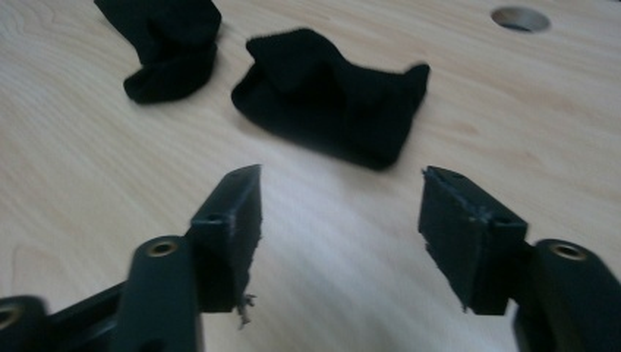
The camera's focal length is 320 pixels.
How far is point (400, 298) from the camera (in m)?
0.143
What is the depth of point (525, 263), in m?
0.069
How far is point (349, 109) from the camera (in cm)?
17.4
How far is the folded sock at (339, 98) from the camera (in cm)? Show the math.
Physical size ~ 10.9 cm
Edge pixels: (248, 72), (411, 120)
Apparent size = sqrt((411 - 248)**2 + (120 - 72)**2) = 170 px
Depth = focal length * physical size / apparent size = 320 * 10.9 / 170 = 20.5 cm
